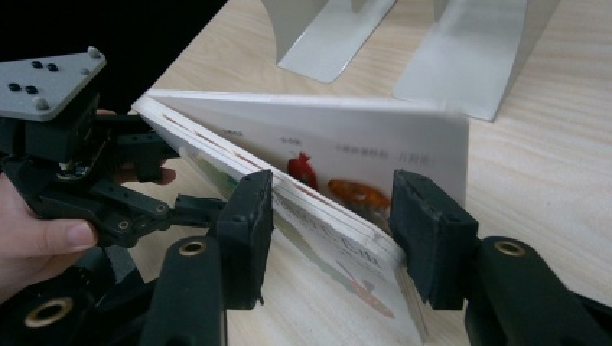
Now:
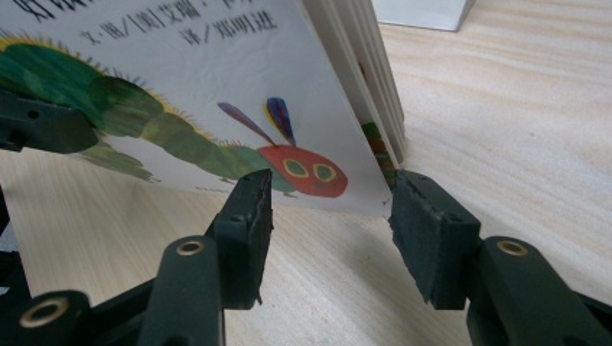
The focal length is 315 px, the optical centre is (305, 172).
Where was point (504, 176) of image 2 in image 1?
[530, 232]
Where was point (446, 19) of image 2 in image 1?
[485, 111]
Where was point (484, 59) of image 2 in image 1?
[513, 145]
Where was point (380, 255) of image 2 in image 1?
hidden
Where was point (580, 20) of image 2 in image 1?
[581, 123]
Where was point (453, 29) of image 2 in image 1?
[490, 119]
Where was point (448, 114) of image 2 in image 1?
[488, 184]
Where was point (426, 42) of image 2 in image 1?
[469, 127]
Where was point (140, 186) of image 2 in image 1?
hidden
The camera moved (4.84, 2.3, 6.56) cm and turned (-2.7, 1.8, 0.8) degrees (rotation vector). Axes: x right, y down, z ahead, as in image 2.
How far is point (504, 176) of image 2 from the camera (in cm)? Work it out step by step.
Match in image 1: (530, 232)
Lens distortion: small
With the camera's turn undone = (530, 232) rotated by (2.7, -1.8, -0.8) degrees = (514, 213)
Shift in y = 213 - 176 = 37 px
Pixels from centre = 213 - 172 = 41 px
Depth = (focal length × move down - pixels from centre × move ahead) / shift = (315 × 2.3 - 41 × 6.56) / 37 = (724.5 - 268.96) / 37 = 455.54 / 37 = 12.3 cm
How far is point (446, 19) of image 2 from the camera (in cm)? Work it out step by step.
Match in image 1: (485, 111)
Lens distortion: small
With the camera's turn undone = (485, 111) rotated by (2.7, -1.8, -0.8) degrees = (473, 94)
Shift in y = 94 - 19 = 75 px
Pixels from centre = 94 - 172 = -78 px
Depth = (focal length × move down - pixels from centre × move ahead) / shift = (315 × 2.3 - (-78) × 6.56) / 75 = (724.5 - (-511.68)) / 75 = 1236.18 / 75 = 16.5 cm
